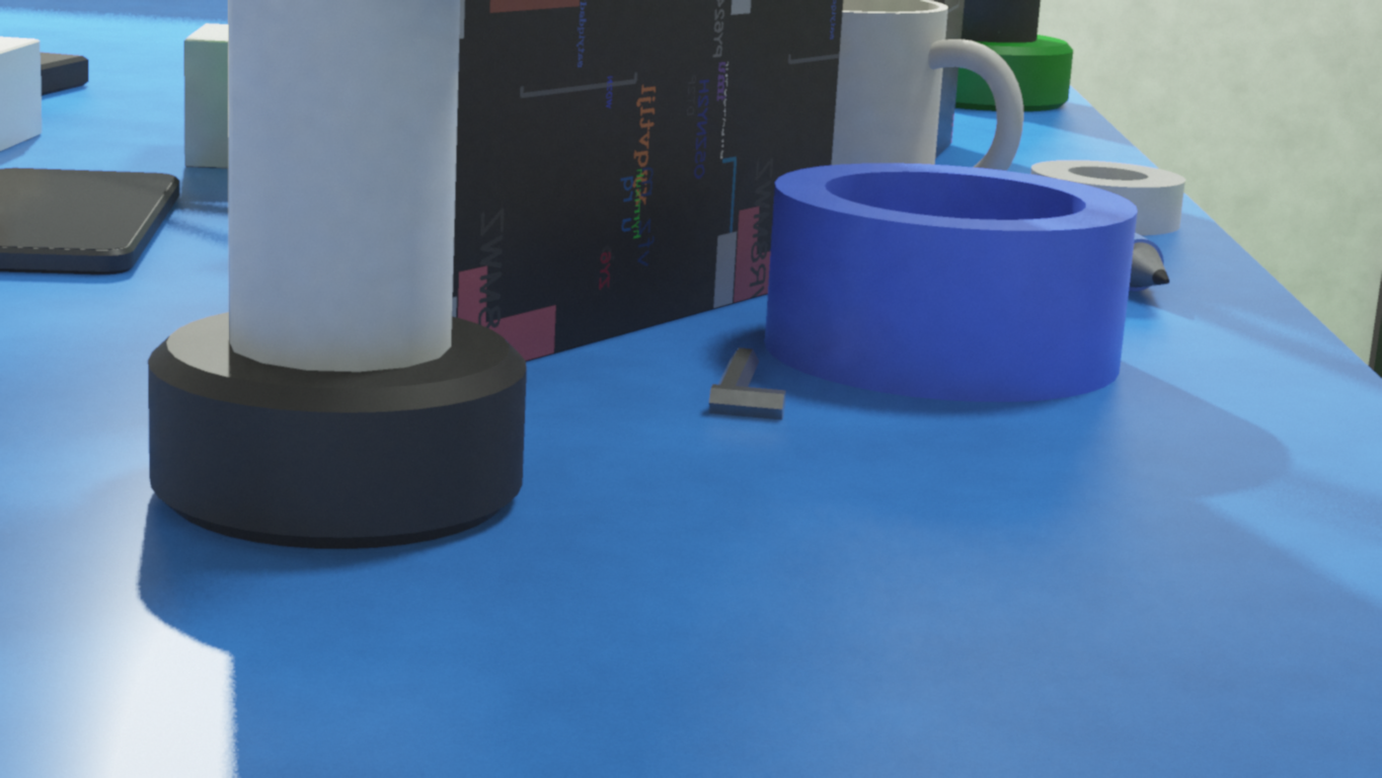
Does the hex key near (741, 396) lie farther from the camera than the surface at (951, 201)? Answer yes or no. No.
distance from the surface at (951, 201) to the surface at (588, 341)? Report lengths in m. Leave out the unit. 0.125
Q: distance between the surface at (685, 385) and the hex key near (741, 396)? Report lengths in m. Leave out the unit. 0.033
how about the surface at (588, 341), is it farther than 2 meters from the camera
Answer yes or no. No.
The surface at (526, 471) is how far from the camera? Report lengths in m. Leave out the unit. 0.517
How far away does the surface at (1136, 259) sit from the point where this was shot? Report lengths in m. Leave out the unit. 0.738
The surface at (685, 385) or the surface at (172, 614), which one's closer? surface at (172, 614)
Kindly provide the distance between the surface at (1136, 259) and the surface at (374, 545). Report lengths in m. Leave out the unit. 0.362
